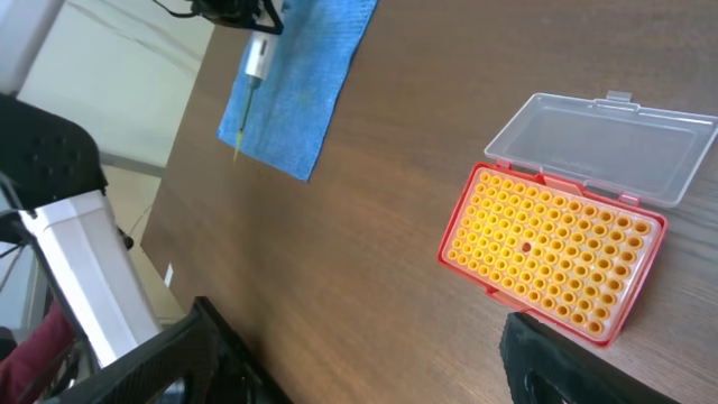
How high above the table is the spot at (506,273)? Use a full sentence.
Measured up from the table, the spot at (506,273) is at 0.057 metres.
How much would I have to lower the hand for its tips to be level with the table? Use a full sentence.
The tool tip's height over the table is 0.243 metres.
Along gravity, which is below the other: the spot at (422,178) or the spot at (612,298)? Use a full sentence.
The one that's lower is the spot at (422,178).
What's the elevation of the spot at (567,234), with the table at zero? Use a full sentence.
The spot at (567,234) is 0.058 metres above the table.
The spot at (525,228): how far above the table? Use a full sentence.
Relative to the table, the height of the spot at (525,228) is 0.057 metres.
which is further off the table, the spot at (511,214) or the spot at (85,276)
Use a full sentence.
Of the spot at (511,214) and the spot at (85,276), the spot at (85,276) is higher.
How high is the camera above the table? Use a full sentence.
The camera is 0.322 metres above the table.
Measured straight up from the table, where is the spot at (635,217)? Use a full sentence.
Measured up from the table, the spot at (635,217) is at 0.058 metres.
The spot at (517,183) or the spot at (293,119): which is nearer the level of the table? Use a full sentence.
Of the spot at (517,183) and the spot at (293,119), the spot at (293,119) is lower.
